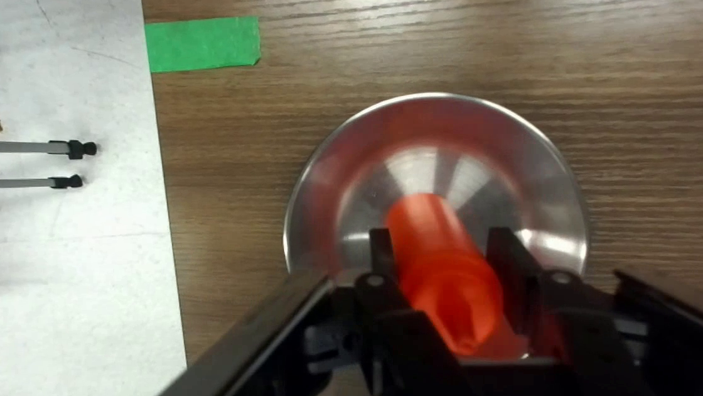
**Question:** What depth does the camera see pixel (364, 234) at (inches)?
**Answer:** Close to 9.5in.

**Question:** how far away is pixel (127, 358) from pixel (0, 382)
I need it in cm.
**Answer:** Approximately 35.9cm.

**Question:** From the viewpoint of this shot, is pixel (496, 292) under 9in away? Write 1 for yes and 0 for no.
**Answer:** 1

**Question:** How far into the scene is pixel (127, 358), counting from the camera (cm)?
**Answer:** 108.7cm or so.

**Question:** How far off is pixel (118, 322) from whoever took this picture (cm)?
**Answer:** 107.2cm, roughly.

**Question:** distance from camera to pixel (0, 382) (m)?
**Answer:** I'd estimate 1.155m.

